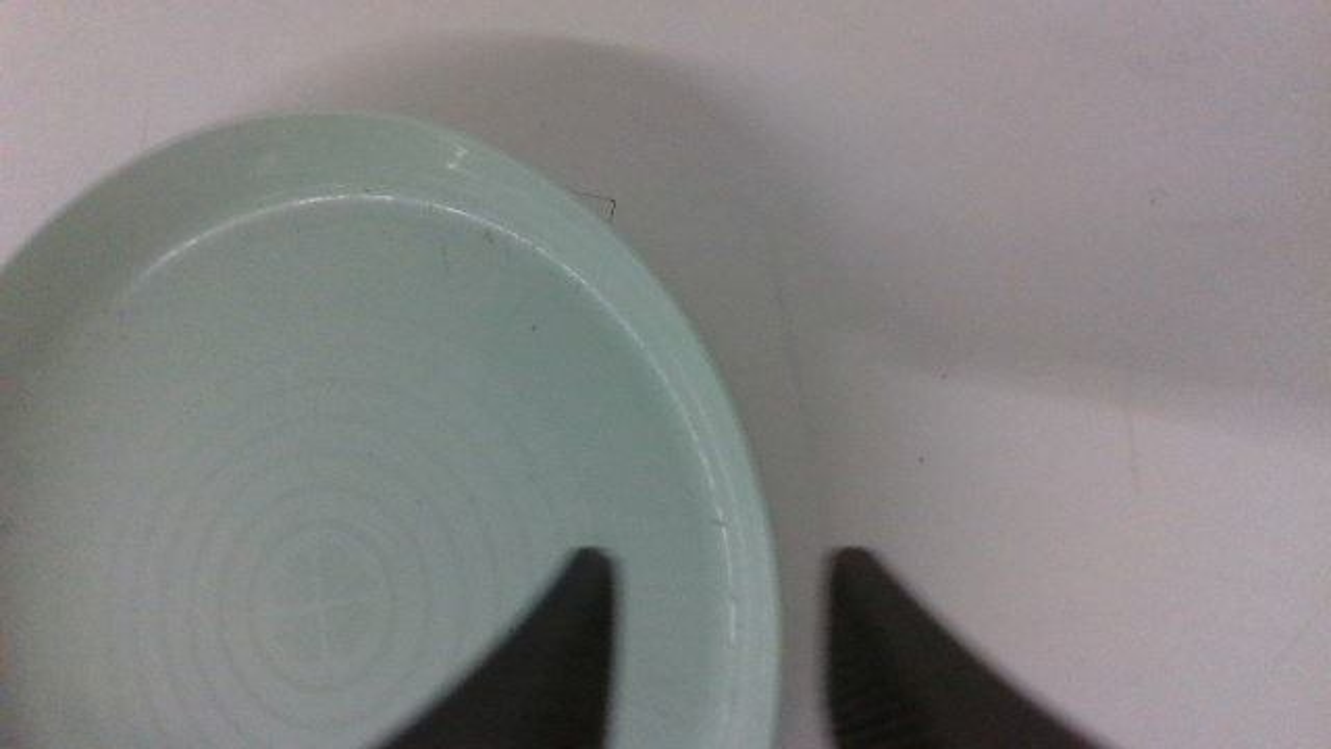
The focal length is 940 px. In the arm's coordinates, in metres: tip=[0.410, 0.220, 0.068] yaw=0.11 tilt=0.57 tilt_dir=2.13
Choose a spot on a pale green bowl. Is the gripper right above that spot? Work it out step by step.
Pale green bowl: pixel (362, 394)
Where the gripper would land: (781, 593)
Error right in the image: about -0.082 m
Error up in the image: about 0.036 m
Image right, in the arm's axes = (cos(yaw), sin(yaw)) = (cos(0.11), sin(0.11)) = (0.994, 0.110)
Image up, in the arm's axes = (-sin(yaw), cos(yaw)) = (-0.110, 0.994)
Move = error right * image right + error up * image up = -0.082 * (0.994, 0.110) + 0.036 * (-0.110, 0.994) = (-0.085, 0.027) m
Goal = tip + move = (0.410, 0.220) + (-0.085, 0.027) = (0.325, 0.247) m
Length of the move = sqrt((-0.085)^2 + 0.027^2) = 0.089 m
Lined up (within 0.02 m)? 0.089 >= 0.02, so no
